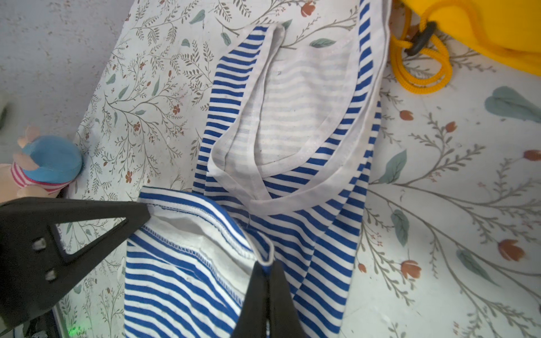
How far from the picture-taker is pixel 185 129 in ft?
0.828

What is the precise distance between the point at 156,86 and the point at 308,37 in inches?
9.58

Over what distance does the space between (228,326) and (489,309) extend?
0.165 meters

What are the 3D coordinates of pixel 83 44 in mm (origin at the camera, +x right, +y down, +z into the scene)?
(-394, -238, 399)

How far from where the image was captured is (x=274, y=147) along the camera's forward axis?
0.190 metres

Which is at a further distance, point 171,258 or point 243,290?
point 171,258

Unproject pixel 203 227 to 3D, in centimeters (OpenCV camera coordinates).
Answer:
(-5.0, 4.5, 14.4)

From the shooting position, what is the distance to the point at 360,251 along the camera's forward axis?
0.145m

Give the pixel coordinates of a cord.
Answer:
[426, 89]

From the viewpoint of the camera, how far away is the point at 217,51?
0.250 metres

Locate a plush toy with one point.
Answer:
(43, 163)

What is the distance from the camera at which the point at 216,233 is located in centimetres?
13.5

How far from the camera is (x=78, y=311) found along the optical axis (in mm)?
293

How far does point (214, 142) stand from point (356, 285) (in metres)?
0.180

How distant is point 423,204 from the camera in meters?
0.133

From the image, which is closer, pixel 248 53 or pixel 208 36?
pixel 248 53

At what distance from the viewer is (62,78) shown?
0.399 meters

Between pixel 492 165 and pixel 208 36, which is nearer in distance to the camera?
pixel 492 165

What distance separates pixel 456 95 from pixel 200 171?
0.231 m
